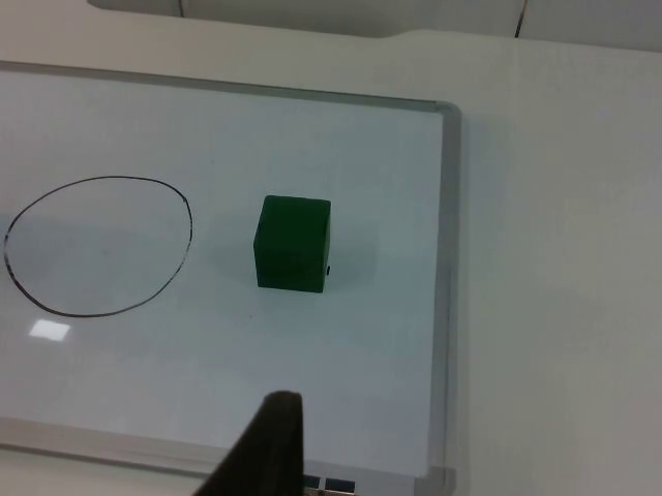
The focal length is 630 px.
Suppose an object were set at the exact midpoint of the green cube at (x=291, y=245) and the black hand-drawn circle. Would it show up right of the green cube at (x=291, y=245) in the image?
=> no
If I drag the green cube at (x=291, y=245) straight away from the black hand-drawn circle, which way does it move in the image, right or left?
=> right
